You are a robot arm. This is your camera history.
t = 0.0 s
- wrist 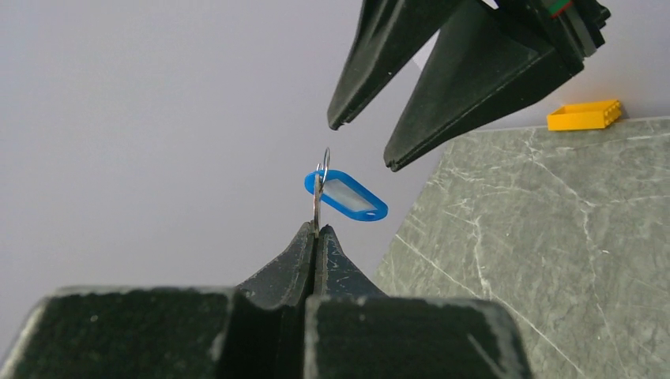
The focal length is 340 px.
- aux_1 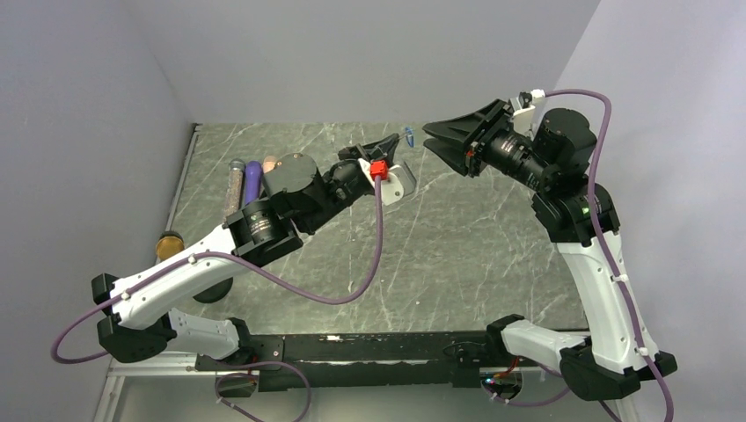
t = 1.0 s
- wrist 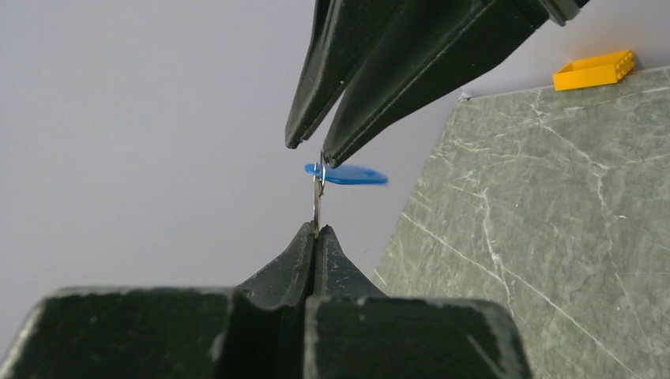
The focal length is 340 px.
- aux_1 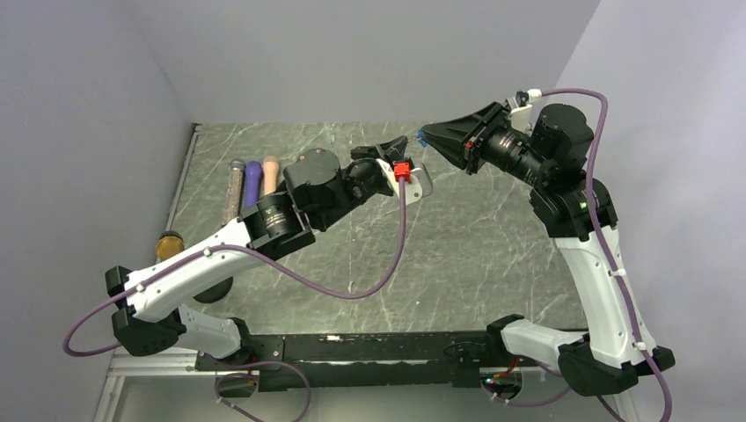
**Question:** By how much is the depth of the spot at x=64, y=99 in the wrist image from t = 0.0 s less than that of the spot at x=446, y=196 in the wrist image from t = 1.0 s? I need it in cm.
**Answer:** 23.4 centimeters

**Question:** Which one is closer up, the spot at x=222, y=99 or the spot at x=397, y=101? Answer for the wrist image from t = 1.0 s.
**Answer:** The spot at x=397, y=101

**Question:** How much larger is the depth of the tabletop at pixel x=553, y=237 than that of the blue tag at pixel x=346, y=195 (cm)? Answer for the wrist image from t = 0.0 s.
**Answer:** 42.3 centimeters

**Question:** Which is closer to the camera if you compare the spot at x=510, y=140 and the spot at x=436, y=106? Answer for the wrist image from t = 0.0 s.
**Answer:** The spot at x=436, y=106

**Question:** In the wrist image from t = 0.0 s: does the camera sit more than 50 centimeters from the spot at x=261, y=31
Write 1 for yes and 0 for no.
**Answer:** 1

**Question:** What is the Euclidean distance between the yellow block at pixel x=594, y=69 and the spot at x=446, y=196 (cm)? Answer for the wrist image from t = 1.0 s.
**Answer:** 34.3 centimeters

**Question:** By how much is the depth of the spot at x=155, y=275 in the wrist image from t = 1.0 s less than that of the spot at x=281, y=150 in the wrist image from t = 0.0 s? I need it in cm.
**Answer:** 9.6 centimeters

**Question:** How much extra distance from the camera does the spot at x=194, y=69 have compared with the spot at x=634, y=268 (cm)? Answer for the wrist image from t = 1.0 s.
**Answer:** 14.5 centimeters

